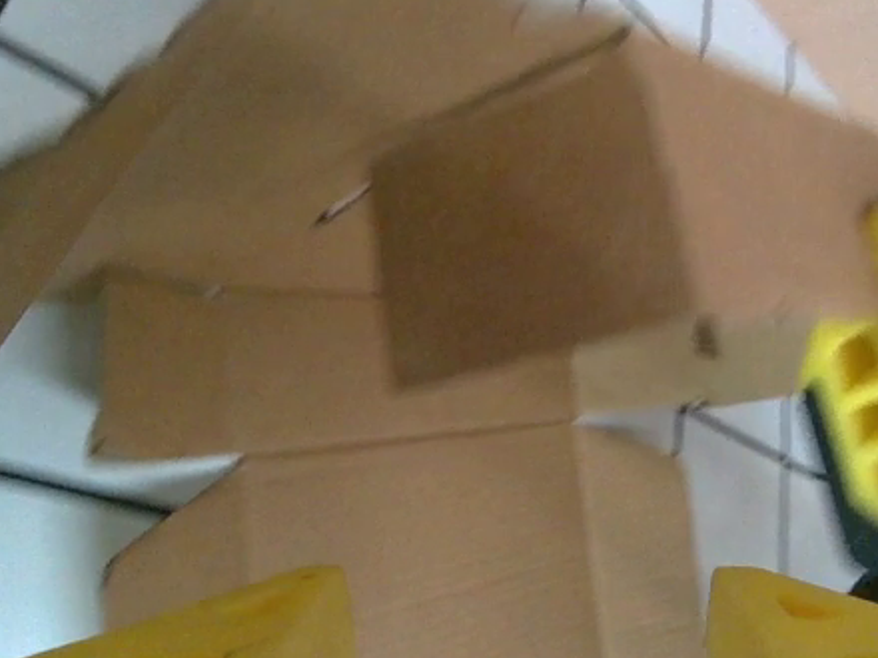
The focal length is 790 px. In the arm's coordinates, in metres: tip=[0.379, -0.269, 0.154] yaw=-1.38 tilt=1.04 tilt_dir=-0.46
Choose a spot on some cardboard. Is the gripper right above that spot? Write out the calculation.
Cardboard: pixel (232, 371)
Where the gripper would land: (94, 578)
Offset right in the image ≈ 0.028 m
Offset up in the image ≈ 0.055 m
Image right, in the arm's axes = (cos(yaw), sin(yaw)) = (cos(-1.38), sin(-1.38)) = (0.190, -0.982)
Image up, in the arm's axes = (-sin(yaw), cos(yaw)) = (0.982, 0.190)
Move = offset right × image right + offset up × image up = 0.028 × (0.190, -0.982) + 0.055 × (0.982, 0.190) = (0.059, -0.017) m
Target = tip + move = (0.379, -0.269) + (0.059, -0.017) = (0.438, -0.286) m
Distance to move = √(0.059² + (-0.017)²) = 0.061 m
Lined up (within 0.02 m)? 0.061 ≥ 0.02, so no
